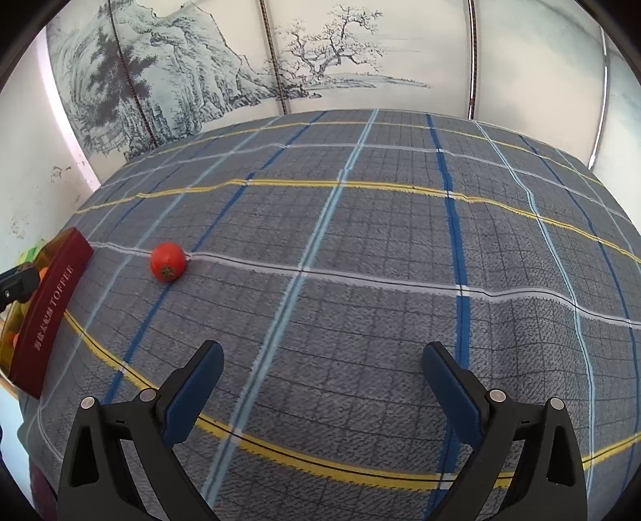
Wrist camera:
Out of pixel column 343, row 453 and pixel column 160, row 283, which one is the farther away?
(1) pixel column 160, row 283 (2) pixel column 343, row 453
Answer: 1
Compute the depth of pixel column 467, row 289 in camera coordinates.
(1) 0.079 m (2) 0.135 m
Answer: 2
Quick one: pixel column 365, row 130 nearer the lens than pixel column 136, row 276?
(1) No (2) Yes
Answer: 1
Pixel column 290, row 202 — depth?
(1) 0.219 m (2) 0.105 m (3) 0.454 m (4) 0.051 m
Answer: 1
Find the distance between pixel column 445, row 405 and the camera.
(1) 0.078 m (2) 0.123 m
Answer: 1
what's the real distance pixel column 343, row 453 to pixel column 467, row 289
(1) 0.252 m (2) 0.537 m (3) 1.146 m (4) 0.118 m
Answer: 4
